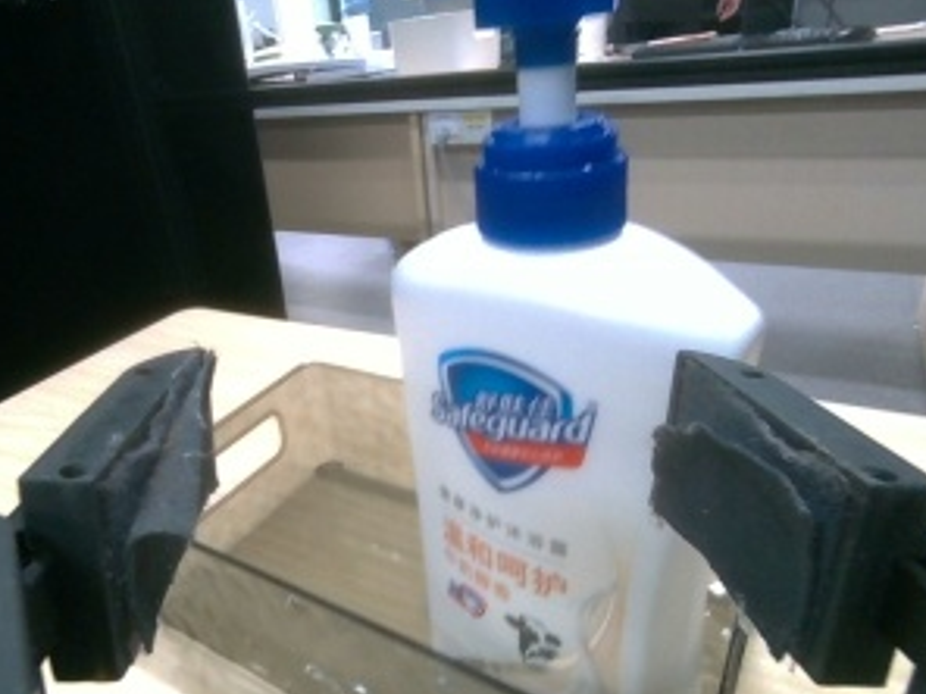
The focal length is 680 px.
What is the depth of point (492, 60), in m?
1.655
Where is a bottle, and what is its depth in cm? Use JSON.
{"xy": [552, 301], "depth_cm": 15.4}
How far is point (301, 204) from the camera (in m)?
2.035
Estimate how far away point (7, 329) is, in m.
1.379
